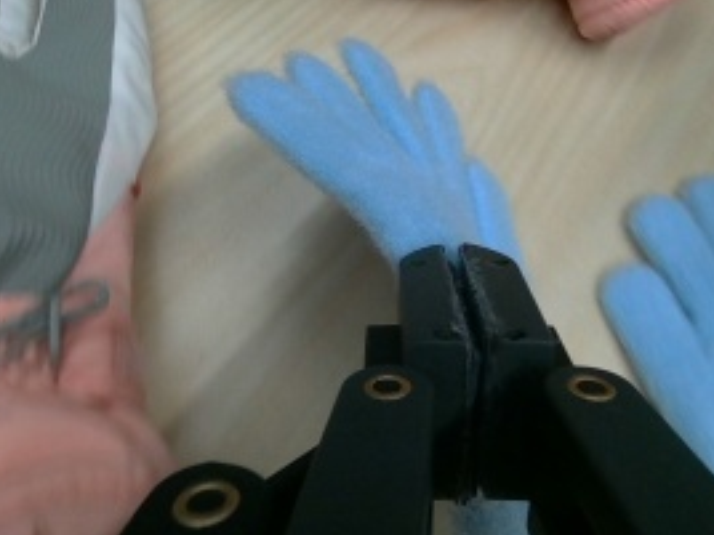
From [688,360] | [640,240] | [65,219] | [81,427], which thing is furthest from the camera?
[640,240]

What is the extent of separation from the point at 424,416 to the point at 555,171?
140mm

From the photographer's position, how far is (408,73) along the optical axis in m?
0.20

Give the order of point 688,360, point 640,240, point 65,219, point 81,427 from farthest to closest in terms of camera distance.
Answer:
point 640,240
point 688,360
point 65,219
point 81,427

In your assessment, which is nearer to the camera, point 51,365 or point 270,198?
point 51,365

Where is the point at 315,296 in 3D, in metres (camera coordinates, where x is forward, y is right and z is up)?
(0.162, -0.011, -0.008)

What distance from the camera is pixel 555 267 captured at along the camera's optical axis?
0.17m

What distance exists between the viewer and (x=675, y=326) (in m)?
0.16

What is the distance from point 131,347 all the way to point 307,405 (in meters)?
0.04

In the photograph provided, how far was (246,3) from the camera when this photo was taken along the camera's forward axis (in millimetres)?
201

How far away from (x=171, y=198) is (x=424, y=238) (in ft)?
0.27

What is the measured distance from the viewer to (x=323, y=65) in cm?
18.2

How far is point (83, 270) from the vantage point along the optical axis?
0.13m

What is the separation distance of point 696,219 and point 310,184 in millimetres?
123

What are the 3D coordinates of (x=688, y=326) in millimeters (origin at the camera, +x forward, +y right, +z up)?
(158, 95, -17)

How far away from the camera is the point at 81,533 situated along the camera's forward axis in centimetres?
8.9

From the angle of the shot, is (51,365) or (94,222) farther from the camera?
(94,222)

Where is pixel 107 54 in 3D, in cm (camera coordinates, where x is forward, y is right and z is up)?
(16.3, -6.8, 5.9)

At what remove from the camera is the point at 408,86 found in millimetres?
193

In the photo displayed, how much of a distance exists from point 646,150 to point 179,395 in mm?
166

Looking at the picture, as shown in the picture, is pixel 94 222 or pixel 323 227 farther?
pixel 323 227

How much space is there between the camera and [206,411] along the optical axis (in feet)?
0.48

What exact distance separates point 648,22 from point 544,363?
0.20m
